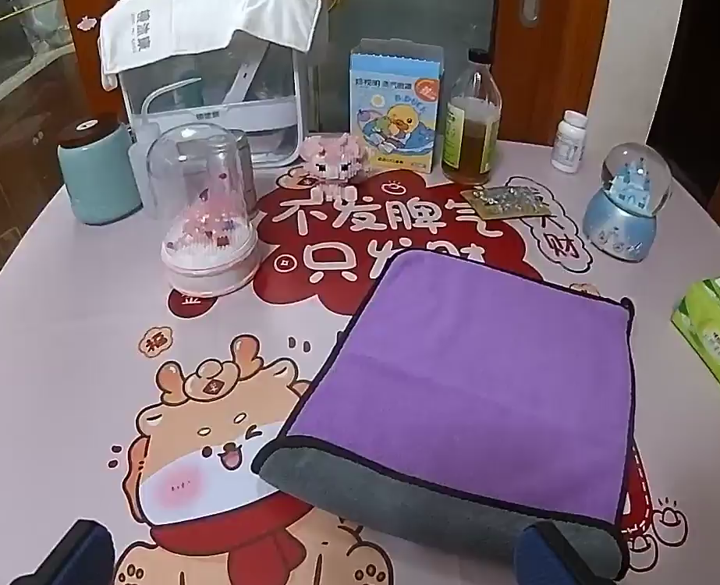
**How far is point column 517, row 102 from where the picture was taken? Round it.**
Roughly 79 centimeters from the viewpoint.

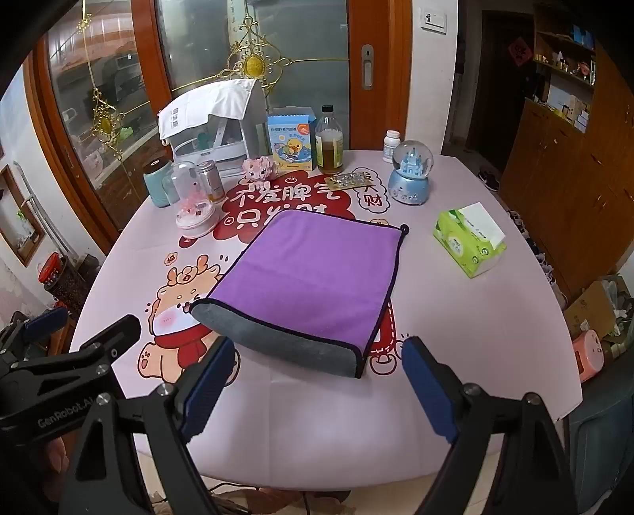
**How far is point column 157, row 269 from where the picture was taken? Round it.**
Roughly 46 centimeters from the viewpoint.

